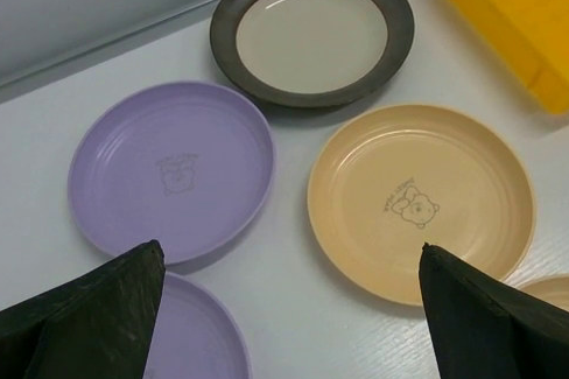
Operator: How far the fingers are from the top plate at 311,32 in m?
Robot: 0.428
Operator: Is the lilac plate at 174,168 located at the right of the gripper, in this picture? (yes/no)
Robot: no
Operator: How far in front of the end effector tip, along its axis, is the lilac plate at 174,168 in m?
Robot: 0.231
